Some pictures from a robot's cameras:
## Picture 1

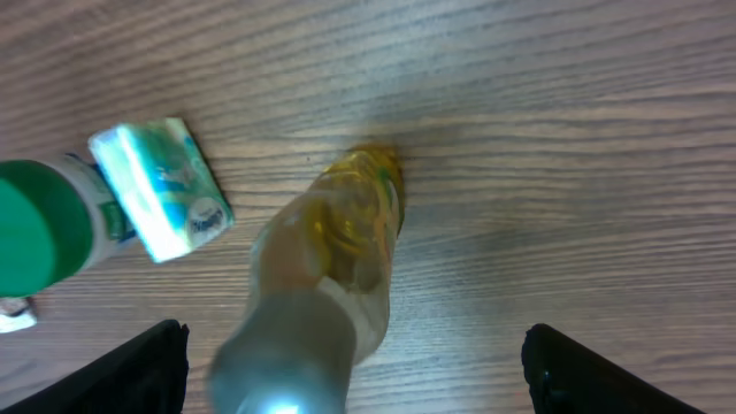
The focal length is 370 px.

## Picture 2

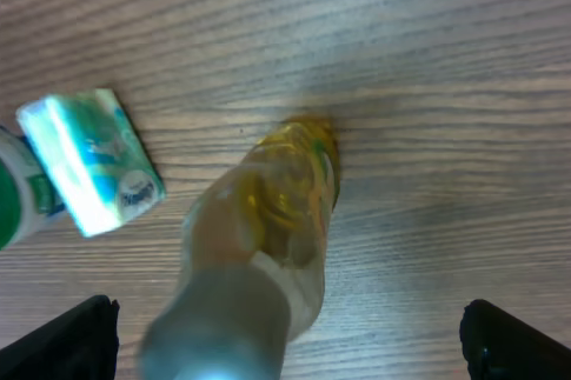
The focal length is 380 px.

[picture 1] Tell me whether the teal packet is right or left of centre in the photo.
Left.

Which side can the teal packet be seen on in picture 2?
Left.

